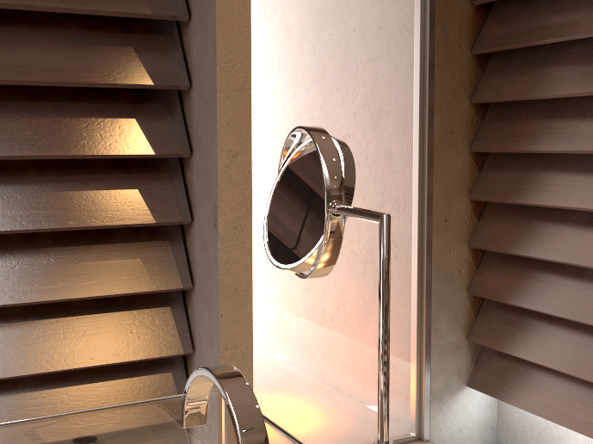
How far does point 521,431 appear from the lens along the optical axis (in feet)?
10.2

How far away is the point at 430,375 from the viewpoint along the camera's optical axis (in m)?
3.04

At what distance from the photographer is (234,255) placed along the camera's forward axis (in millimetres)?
2036

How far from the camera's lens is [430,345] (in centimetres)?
303

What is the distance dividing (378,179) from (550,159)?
2.02ft

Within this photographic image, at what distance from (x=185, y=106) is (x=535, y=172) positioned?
136cm

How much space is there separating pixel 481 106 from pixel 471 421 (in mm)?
1275

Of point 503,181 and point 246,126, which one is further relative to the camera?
point 503,181

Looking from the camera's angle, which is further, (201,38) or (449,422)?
(449,422)

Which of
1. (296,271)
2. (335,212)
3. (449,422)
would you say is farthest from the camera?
(449,422)

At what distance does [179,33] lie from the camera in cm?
219

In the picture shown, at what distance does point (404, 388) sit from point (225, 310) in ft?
4.04

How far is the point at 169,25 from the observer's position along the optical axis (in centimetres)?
217

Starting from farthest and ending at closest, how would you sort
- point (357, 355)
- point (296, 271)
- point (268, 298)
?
point (357, 355)
point (268, 298)
point (296, 271)

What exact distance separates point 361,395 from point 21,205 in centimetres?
154

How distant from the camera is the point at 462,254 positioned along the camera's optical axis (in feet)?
10.1

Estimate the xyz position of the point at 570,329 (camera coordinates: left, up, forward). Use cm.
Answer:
(-96, -38, 273)

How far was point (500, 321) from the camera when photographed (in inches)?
118

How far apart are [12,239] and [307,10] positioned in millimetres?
1303

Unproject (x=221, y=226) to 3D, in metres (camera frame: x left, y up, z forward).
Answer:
(0.20, -0.01, 2.01)

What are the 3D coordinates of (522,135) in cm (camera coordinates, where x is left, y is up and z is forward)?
(-82, 32, 281)

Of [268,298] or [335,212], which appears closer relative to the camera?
[335,212]

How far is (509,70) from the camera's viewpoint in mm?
2899
